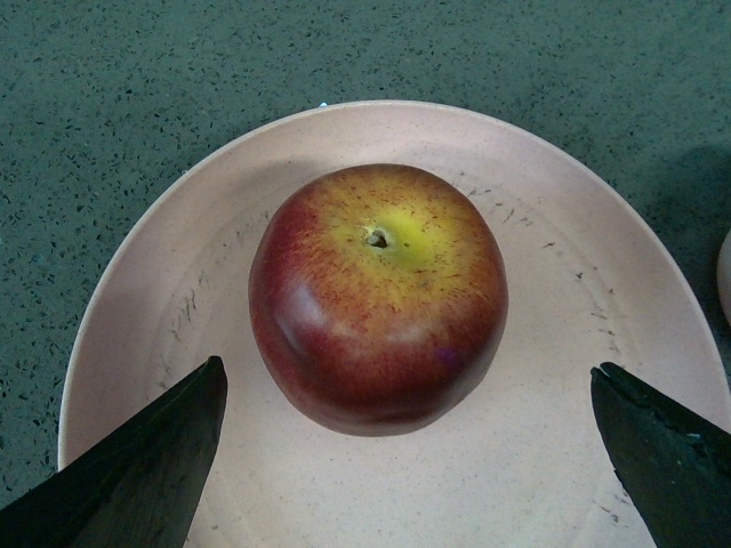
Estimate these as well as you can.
Which way should the plate at x=511, y=470 slide to get closer to the centre of the photo, left or right?
(A) left
(B) right
Answer: A
If this picture were projected onto a screen, which side would the plate at x=511, y=470 be on for the audience in front: left or right?
(A) left
(B) right
Answer: B
